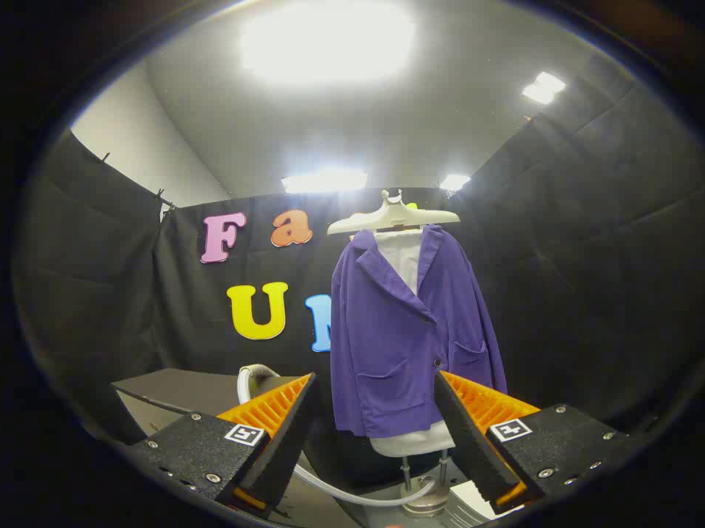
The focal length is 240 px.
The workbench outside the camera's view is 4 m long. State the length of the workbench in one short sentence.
The workbench is 4 m long.

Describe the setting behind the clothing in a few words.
Black curtains with colorful letters

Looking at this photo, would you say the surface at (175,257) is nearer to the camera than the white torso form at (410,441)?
no

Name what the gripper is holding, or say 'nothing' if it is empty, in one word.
Nothing

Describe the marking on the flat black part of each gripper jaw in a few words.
Black-and-white square tag

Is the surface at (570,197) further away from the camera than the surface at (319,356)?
no

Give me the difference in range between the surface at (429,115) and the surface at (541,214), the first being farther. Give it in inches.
43.0 inches

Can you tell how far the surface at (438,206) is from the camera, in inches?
60.0 inches

